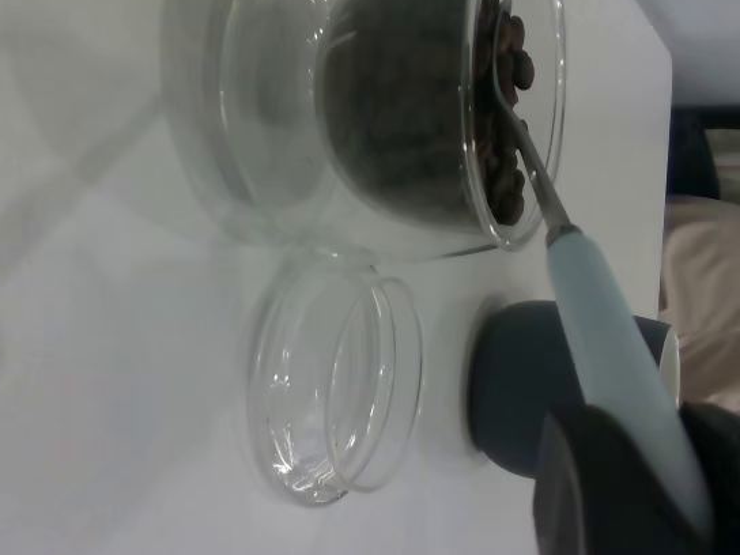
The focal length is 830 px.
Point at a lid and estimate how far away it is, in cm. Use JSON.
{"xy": [336, 377], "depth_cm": 31.3}
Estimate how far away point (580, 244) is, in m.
0.14
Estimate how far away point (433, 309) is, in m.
0.39
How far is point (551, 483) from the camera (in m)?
0.12
